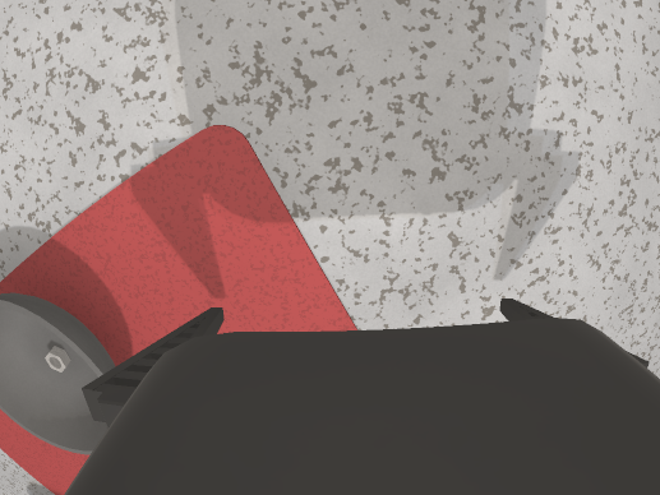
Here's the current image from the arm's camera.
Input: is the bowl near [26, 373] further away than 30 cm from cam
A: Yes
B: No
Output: B
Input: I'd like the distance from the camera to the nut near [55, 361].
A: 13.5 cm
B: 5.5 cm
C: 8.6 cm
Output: A
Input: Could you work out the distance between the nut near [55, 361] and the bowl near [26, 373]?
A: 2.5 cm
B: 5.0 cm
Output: A
